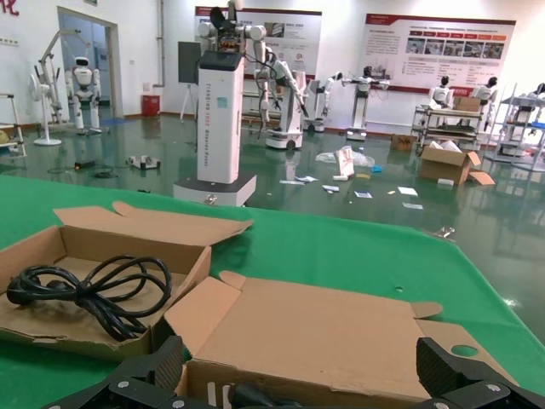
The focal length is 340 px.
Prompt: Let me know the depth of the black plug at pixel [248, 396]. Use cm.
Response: 25.6

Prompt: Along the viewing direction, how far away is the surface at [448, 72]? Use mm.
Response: 6165

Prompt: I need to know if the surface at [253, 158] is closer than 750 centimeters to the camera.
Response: yes

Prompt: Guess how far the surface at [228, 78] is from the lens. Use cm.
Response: 243.1

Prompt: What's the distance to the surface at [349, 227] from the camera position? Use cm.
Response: 73.8

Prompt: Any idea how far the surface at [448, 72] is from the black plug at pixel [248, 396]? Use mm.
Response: 7248

